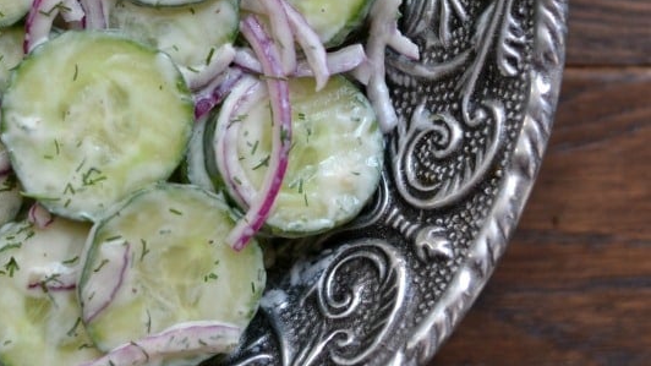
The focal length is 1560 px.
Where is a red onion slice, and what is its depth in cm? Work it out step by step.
Location: (277, 134)
Opposite edges: (240, 249), (260, 23)
Size in pixels = sqrt((260 - 240)**2 + (249 - 23)**2) = 227 px
Actual size ~ 5.5 cm
Distance from the camera = focal length * actual size / size in pixels = 1560 * 5.5 / 227 = 37.8 cm
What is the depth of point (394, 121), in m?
0.396
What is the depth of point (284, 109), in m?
0.385
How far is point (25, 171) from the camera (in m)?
0.377
